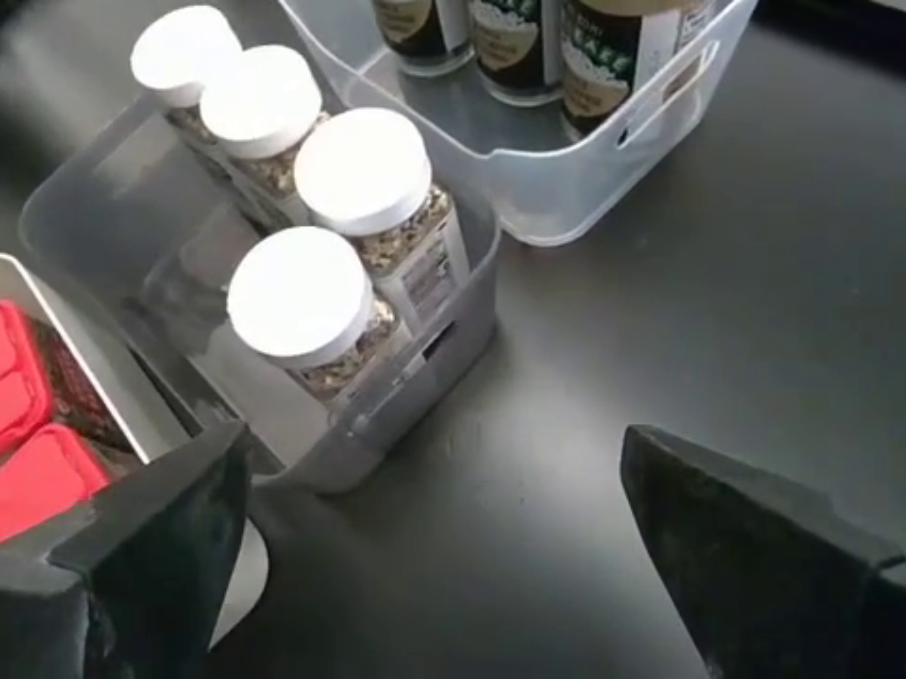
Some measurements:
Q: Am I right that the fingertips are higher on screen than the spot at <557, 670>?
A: Yes.
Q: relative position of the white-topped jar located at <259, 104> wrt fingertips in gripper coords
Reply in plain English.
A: Approximately 5.7 centimetres to the left, 5.9 centimetres up and 15.7 centimetres forward.
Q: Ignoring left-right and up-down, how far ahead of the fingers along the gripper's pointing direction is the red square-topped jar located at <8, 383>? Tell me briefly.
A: Around 13.3 centimetres forward.
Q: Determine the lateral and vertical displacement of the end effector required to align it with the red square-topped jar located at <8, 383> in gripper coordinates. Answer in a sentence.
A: In the gripper frame, pointing the fingers straight at the red square-topped jar located at <8, 383> calls for a shift of 16.3 centimetres to the left and 4.7 centimetres down.
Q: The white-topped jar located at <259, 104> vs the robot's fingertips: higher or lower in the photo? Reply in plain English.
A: The white-topped jar located at <259, 104> is higher in the photo.
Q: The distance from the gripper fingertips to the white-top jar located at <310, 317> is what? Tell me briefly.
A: Around 9.4 centimetres, I'd say.
